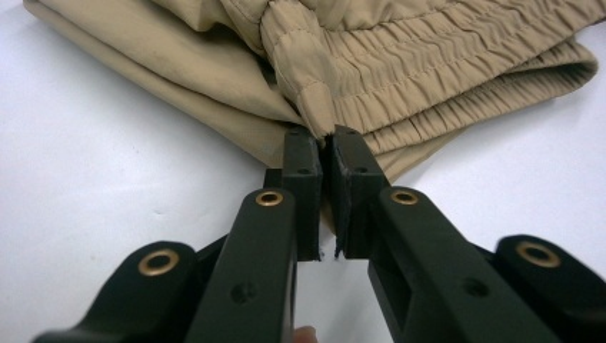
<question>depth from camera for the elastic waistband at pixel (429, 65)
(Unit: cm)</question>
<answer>approx. 13.1 centimetres</answer>
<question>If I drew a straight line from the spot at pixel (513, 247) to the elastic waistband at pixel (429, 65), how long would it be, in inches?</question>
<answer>approx. 3.7 inches</answer>
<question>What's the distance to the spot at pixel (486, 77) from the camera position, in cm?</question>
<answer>approx. 12.9 centimetres</answer>
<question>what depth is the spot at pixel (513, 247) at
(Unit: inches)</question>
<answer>approx. 2.4 inches</answer>
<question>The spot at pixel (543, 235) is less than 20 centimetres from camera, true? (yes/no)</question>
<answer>yes</answer>
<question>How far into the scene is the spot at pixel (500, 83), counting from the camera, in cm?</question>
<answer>approx. 13.8 centimetres</answer>
